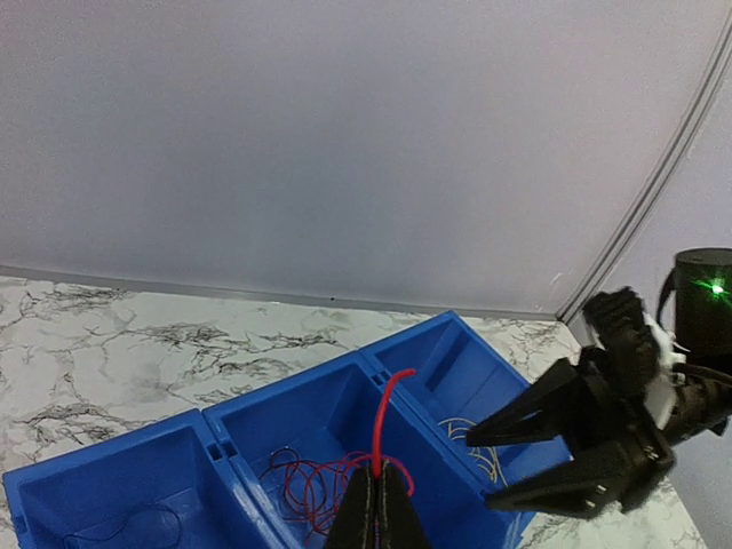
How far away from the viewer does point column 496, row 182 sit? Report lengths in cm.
52.9 cm
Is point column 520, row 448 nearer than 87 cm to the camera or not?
yes
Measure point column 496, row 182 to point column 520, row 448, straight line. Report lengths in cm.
36.2 cm
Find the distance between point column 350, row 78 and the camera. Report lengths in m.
0.386 m
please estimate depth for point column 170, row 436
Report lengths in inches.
8.7 in
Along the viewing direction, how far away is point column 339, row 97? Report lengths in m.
0.398 m
